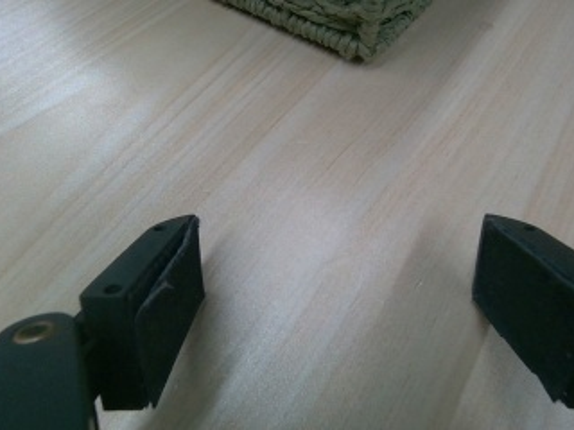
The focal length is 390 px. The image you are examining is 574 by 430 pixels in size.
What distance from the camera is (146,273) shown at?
71mm

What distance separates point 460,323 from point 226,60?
0.416 feet

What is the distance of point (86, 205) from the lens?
0.124 m

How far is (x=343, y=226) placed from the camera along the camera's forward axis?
0.387 feet

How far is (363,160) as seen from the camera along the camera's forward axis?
130 millimetres

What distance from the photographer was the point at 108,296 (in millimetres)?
64

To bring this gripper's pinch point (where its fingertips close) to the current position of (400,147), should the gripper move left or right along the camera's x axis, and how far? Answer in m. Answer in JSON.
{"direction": "right", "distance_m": 0.025}

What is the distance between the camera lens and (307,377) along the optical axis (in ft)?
0.319

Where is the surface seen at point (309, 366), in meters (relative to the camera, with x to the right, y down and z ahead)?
(0.006, 0.038, 0.098)

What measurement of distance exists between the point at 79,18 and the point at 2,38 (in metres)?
0.031

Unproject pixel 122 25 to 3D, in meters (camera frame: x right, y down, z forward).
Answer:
(-0.070, -0.081, 0.167)

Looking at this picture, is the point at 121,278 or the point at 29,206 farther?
the point at 29,206

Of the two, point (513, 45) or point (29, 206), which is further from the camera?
point (513, 45)

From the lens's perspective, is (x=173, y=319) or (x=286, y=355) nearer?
(x=173, y=319)

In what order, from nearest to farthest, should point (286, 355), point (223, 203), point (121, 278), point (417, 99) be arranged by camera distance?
point (121, 278)
point (286, 355)
point (223, 203)
point (417, 99)

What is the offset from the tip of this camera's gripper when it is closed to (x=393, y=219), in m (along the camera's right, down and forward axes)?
(0.019, -0.006, 0.006)

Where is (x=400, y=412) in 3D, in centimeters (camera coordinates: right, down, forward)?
(2.7, 4.8, 9.2)

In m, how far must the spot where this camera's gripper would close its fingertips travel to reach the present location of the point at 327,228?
0.006

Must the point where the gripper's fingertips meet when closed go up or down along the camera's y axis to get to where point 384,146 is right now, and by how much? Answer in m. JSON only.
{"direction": "up", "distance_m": 0.031}

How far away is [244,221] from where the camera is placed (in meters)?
0.120

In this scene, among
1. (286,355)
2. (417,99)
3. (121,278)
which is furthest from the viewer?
(417,99)

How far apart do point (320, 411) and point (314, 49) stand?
0.132 metres

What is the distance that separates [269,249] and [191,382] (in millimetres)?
41

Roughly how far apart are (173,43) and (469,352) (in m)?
0.155

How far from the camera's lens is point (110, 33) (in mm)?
165

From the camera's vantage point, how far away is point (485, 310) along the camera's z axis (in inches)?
3.84
